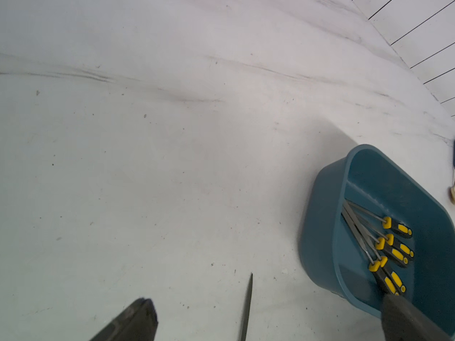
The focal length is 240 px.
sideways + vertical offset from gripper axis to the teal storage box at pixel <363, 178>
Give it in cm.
Right by 14.1 centimeters, down by 7.2 centimeters

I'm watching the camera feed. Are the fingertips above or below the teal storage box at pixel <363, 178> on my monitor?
Below

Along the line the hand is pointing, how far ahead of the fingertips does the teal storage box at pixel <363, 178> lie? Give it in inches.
Approx. 9.0 inches

